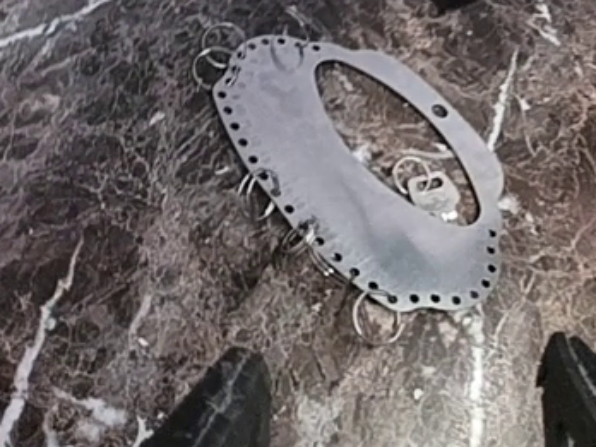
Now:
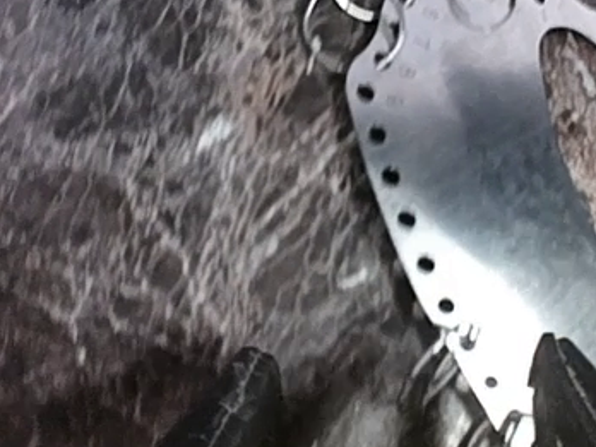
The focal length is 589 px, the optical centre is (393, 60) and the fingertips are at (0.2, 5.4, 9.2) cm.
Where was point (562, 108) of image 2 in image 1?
[330, 98]
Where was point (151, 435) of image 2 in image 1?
[133, 235]
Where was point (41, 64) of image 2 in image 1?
[78, 97]
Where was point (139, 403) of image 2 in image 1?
[128, 222]
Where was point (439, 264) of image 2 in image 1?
[259, 159]
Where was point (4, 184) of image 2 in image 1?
[66, 143]
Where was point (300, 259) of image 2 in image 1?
[197, 163]
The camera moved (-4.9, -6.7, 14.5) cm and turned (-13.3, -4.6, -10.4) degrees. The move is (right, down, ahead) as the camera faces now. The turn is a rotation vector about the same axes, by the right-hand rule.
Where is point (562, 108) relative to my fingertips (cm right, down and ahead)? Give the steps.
Same point in image 1: (330, 98)
Lens distortion: small
Without the rotation = (330, 98) rotated by (13.3, 4.6, 10.4) degrees = (384, -47)
Parallax in x = 384 - 562 = -178 px
Pixels from centre = 384 - 393 = -9 px
Depth = (focal length * move right - pixels from centre * move ahead) / parallax = (589 * (-4.9) - (-9) * 14.5) / (-178) = (-2886.1 - (-130.5)) / (-178) = -2755.6 / (-178) = 15.5 cm
Right of the camera ~ 4.6 cm
Down from the camera ~ 1.3 cm
From the fingertips = (right, down, depth) - fingertips = (4.6, 1.3, 15.5) - (0.2, 5.4, 9.2) = (4.4, -4.1, 6.3) cm
Between the fingers? no
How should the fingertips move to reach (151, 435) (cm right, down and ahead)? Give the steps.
Same point in image 1: (133, 235)
Lens distortion: too large to triangulate
Estimated depth ~ 8.4 cm
Right of the camera ~ -4.3 cm
Down from the camera ~ 6.7 cm
From the fingertips = (right, down, depth) - fingertips = (-4.3, 6.7, 8.4) - (0.2, 5.4, 9.2) = (-4.5, 1.3, -0.8) cm
Between the fingers? maybe
